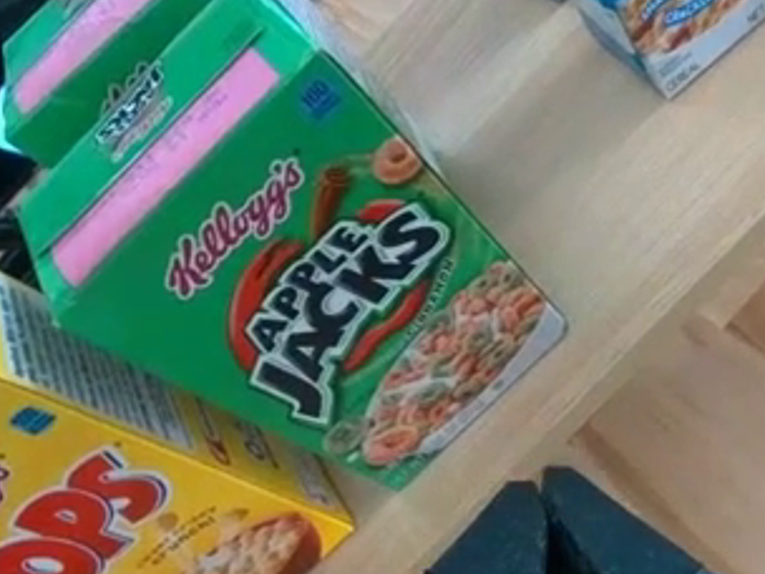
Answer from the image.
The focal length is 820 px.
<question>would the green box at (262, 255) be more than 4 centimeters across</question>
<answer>yes</answer>
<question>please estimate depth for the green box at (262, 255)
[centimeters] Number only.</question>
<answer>16.8</answer>
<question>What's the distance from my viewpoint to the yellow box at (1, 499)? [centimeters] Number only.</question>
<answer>17.6</answer>
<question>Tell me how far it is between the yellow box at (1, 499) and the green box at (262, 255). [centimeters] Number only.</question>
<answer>7.9</answer>
